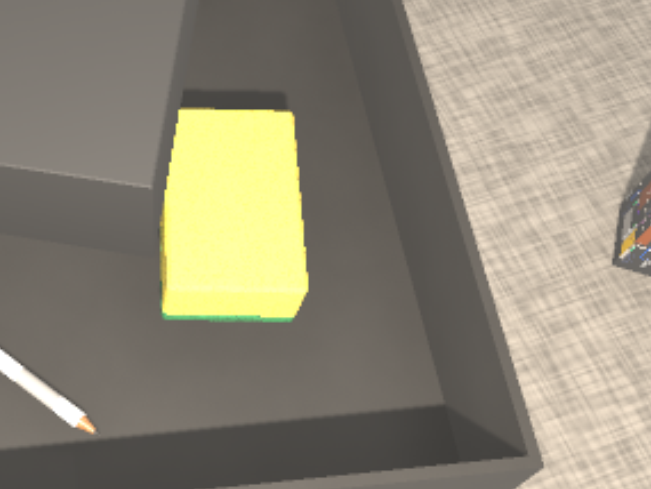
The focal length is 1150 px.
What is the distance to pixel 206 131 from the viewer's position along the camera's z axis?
0.567 m

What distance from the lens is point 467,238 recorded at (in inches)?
20.78

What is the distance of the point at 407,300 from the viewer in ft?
1.936

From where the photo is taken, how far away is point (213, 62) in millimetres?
632

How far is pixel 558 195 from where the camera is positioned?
0.639 m
